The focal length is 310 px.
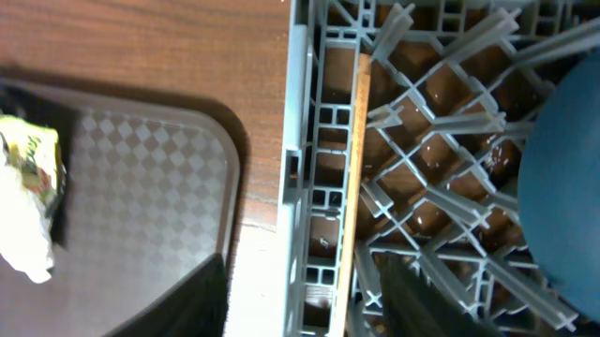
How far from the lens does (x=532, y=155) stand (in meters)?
0.179

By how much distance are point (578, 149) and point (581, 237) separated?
0.047 metres

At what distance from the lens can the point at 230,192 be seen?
272 millimetres

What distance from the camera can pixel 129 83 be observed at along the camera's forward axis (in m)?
0.273

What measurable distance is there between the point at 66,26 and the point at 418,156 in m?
0.332

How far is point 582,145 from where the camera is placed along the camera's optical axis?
0.157 m

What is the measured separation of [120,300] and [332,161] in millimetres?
245

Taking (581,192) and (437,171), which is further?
(437,171)

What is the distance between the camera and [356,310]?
255 mm

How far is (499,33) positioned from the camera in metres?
0.165

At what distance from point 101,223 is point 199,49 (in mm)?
187

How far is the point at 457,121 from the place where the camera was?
20.0 centimetres

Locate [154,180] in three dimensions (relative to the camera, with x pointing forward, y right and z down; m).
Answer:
(0.278, -0.131, 0.012)

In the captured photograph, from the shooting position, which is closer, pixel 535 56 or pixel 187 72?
pixel 535 56

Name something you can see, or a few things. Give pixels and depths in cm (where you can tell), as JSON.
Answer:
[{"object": "dark-blue plate", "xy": [562, 187], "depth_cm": 16.3}, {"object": "wooden chopstick", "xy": [353, 168]}]

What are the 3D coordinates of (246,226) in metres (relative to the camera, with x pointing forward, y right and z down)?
(0.275, -0.046, 0.053)

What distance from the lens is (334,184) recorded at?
25.3 cm

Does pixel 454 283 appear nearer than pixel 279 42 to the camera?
Yes
